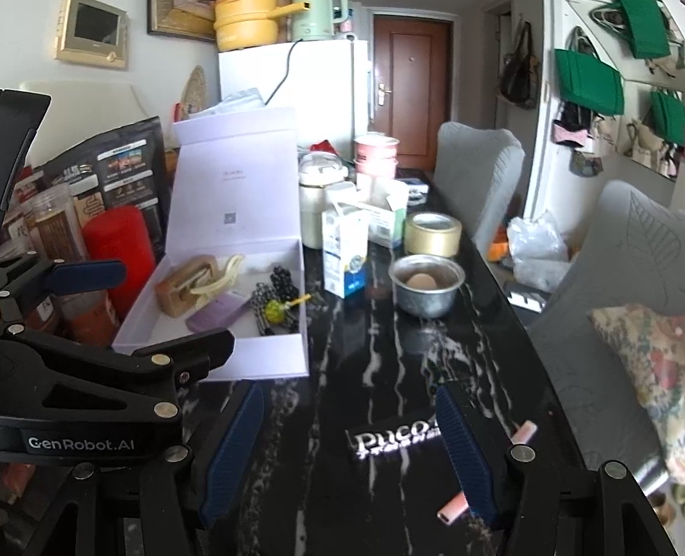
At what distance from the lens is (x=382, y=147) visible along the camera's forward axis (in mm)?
598

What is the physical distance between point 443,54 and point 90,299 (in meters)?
4.142

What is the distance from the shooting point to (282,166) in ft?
1.786

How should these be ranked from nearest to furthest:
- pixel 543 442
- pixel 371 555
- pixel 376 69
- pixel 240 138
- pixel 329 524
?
pixel 371 555 → pixel 329 524 → pixel 543 442 → pixel 240 138 → pixel 376 69

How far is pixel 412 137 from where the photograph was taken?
3.742 m

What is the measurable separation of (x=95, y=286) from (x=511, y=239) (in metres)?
2.040

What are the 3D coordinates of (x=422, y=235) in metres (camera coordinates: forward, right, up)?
(0.563, 0.136, 0.073)

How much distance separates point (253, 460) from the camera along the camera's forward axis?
0.266 m

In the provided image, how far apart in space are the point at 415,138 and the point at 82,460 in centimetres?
417.2

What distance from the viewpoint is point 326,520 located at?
218 millimetres

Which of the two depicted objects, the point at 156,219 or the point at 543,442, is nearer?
the point at 543,442

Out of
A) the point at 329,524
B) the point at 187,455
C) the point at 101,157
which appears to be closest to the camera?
the point at 187,455

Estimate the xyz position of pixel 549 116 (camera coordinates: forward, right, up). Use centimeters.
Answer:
(151.4, 116.9, 94.4)

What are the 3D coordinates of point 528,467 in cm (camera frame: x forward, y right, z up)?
(6.4, 4.5, -4.6)

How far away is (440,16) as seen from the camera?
2813 mm

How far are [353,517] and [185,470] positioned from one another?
0.214m

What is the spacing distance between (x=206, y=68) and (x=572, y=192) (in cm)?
211.0

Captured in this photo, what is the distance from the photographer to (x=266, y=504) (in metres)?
0.228

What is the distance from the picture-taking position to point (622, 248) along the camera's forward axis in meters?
0.404

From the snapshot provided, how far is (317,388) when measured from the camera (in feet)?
1.115

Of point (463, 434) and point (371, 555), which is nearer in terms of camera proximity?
point (463, 434)

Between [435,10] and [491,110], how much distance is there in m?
1.436

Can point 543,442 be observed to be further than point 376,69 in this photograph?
No
